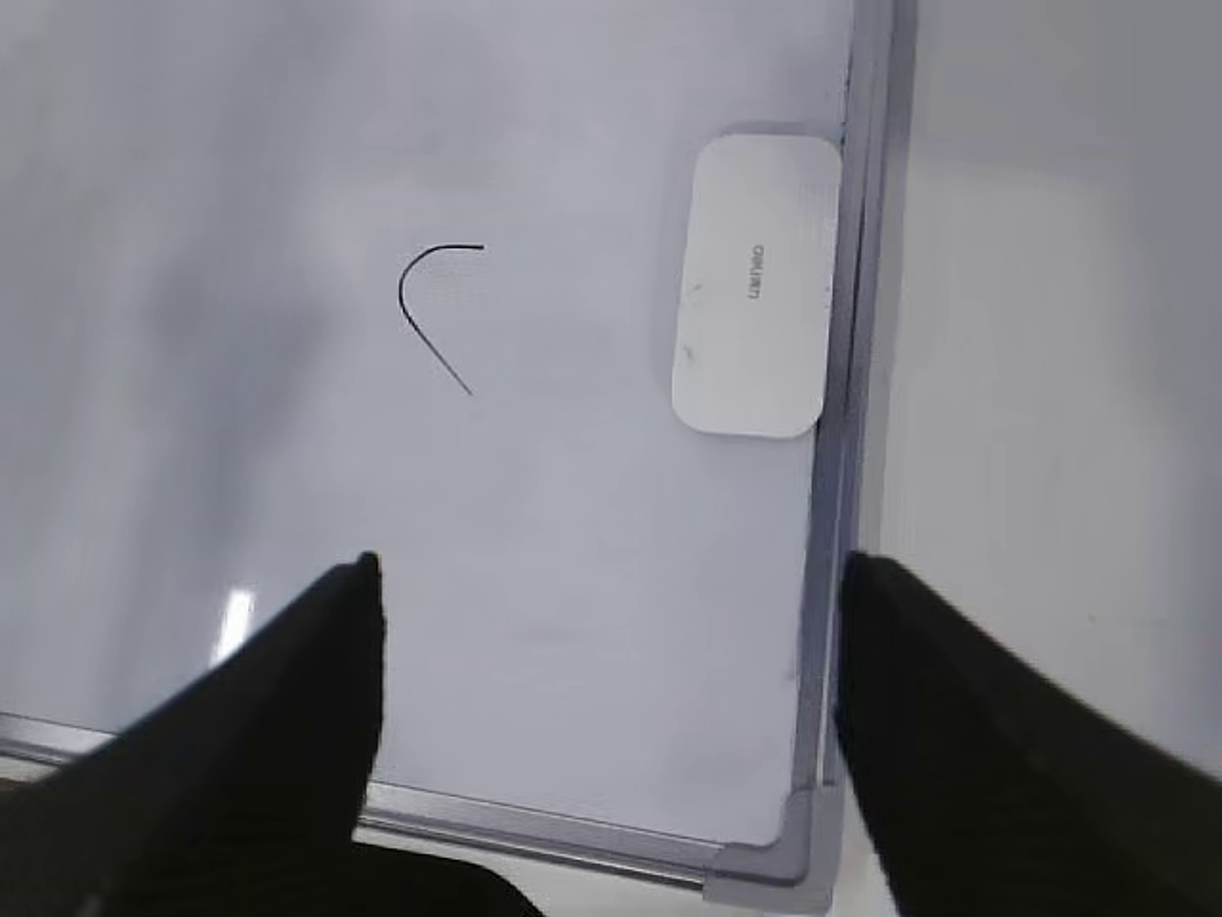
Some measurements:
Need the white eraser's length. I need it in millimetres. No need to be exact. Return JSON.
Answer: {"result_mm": 130}
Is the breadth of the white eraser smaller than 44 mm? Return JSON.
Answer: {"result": false}
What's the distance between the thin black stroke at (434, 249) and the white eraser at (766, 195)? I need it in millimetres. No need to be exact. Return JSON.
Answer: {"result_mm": 158}
